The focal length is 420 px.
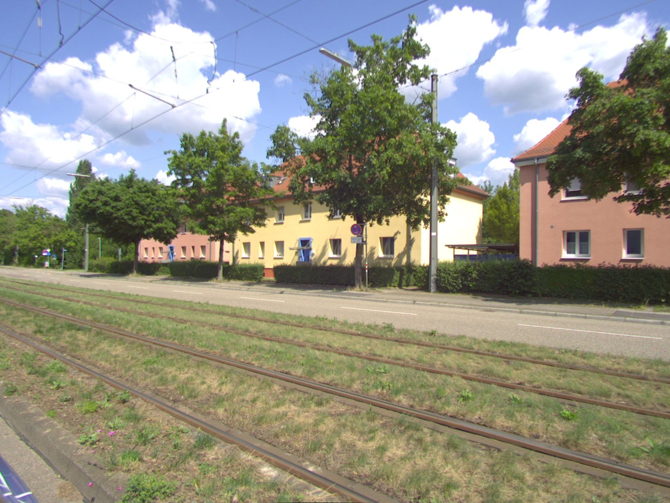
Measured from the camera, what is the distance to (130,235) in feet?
127

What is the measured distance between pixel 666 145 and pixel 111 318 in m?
16.3

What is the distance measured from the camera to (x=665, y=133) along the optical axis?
1262 cm

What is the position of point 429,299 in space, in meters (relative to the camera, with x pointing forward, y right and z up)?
(19.56, 4.38, -2.14)

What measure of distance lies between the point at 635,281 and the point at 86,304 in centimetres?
1970

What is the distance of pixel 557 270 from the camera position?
17.7m

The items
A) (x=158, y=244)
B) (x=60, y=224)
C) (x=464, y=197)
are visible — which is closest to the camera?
(x=464, y=197)

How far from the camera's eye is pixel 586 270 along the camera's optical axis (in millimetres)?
17252

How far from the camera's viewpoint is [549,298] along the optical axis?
708 inches

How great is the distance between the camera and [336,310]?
1466 cm

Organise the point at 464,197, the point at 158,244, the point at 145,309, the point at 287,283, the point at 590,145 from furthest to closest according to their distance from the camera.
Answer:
the point at 158,244
the point at 464,197
the point at 287,283
the point at 590,145
the point at 145,309

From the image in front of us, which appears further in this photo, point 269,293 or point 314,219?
point 314,219

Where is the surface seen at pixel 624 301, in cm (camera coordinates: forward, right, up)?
(1624, 1094, -183)

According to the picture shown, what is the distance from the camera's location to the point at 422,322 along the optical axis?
37.8 feet

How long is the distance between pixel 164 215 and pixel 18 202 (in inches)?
996

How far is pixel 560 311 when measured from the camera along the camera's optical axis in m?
14.9

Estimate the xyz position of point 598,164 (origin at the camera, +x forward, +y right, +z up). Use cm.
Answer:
(1498, 922, 296)

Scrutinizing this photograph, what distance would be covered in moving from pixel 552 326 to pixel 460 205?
20.0 metres

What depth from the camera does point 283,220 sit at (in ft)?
115

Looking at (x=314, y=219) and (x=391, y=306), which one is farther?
(x=314, y=219)

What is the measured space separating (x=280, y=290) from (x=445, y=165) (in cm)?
1202

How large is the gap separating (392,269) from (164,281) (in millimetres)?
23025

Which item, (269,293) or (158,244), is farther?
(158,244)
